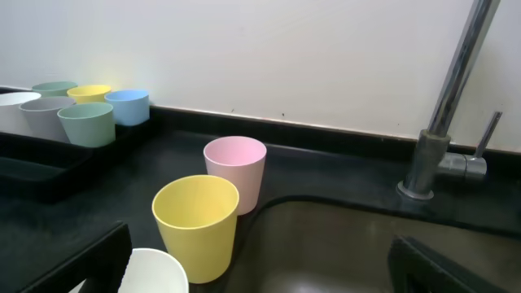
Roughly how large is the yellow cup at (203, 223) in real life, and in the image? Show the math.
True size ≈ 10.1 cm
Edge pixels: (186, 177), (221, 273)
Apparent size = √((221 - 186)² + (273 - 177)²) = 102 px
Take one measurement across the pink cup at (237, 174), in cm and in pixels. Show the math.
True size ≈ 6.8 cm
Edge pixels: (207, 169), (261, 179)
Apparent size = √((261 - 207)² + (179 - 169)²) = 55 px
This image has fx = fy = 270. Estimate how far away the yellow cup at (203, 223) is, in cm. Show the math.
Depth = focal length · true size / apparent size = 270 · 10.1 / 102 = 26.7 cm
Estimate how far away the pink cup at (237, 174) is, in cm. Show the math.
Depth = focal length · true size / apparent size = 270 · 6.8 / 55 = 33.4 cm
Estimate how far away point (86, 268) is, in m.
0.073
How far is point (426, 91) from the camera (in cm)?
42.5
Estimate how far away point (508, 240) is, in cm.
32.8
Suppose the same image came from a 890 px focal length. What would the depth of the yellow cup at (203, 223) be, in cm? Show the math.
Depth = focal length · true size / apparent size = 890 · 10.1 / 102 = 88.1 cm
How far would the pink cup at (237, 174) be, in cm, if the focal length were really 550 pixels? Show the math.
Depth = focal length · true size / apparent size = 550 · 6.8 / 55 = 68.0 cm
